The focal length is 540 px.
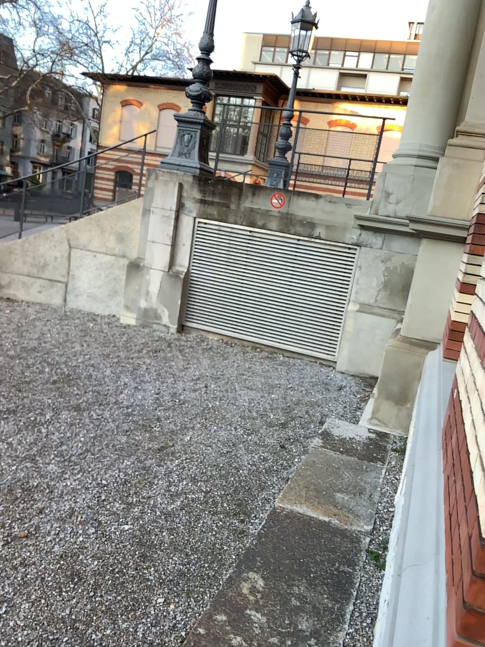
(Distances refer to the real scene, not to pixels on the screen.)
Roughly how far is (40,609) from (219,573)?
82 cm

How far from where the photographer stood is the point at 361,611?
246cm

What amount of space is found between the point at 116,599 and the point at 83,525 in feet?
1.86

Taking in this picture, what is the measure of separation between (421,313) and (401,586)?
3.60m

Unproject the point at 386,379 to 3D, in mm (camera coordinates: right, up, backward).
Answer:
(1323, -572, -4934)

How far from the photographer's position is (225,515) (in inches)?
124

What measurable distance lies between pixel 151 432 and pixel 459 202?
3.17m

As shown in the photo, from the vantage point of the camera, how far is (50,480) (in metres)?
3.23

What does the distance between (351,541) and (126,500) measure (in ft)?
4.26

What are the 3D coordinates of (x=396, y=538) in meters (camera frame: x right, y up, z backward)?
(0.52, -0.74, -1.81)

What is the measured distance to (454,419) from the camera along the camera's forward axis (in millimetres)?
2250

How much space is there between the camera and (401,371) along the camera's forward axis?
486 cm

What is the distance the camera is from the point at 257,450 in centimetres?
416

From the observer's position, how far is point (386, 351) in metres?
4.93

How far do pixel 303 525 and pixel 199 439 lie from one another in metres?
1.28

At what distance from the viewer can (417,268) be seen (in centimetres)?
488

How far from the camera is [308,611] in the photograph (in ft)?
7.91

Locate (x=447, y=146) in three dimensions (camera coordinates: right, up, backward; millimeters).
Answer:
(1771, 1463, -4656)
